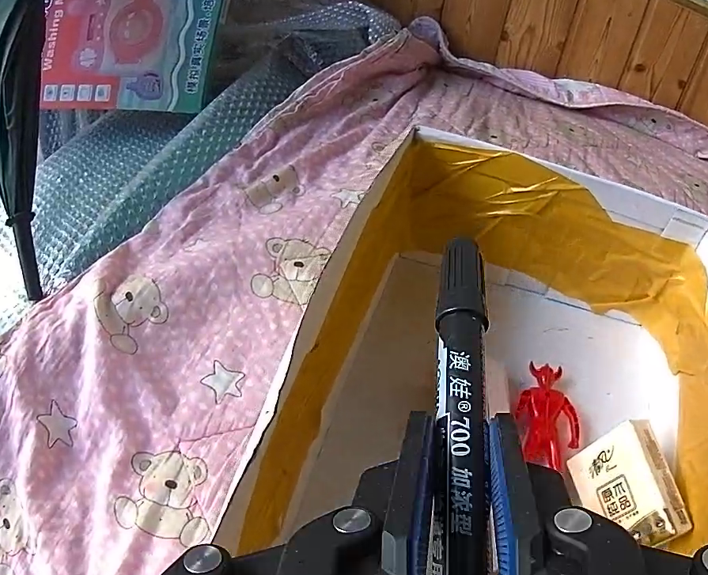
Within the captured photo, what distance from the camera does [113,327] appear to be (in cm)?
30.3

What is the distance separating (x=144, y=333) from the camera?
314mm

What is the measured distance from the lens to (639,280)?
323 millimetres

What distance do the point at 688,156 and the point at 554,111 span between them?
0.207 metres

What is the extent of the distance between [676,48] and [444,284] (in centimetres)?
61.7

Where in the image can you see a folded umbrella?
[12, 41]

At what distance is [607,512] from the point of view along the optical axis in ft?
0.746

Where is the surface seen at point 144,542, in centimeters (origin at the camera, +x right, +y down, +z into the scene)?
(-12.9, 14.2, 23.4)

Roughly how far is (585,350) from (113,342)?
0.340 m

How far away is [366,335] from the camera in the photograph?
0.341 metres

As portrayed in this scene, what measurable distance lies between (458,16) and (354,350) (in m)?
0.537

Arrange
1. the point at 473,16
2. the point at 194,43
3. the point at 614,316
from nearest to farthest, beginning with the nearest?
the point at 614,316 → the point at 194,43 → the point at 473,16

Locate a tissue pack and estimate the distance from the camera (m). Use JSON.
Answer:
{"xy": [630, 489], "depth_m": 0.218}

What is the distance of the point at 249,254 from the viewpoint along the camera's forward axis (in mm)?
364

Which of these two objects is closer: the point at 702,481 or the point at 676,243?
the point at 702,481

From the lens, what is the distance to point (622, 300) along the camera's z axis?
1.121 ft

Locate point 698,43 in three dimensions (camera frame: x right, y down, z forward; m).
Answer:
(0.439, -0.342, 0.470)

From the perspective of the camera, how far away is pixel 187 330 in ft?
1.071

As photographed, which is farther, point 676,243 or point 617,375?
point 617,375

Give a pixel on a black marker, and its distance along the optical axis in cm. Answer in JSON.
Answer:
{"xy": [460, 397], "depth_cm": 12.0}
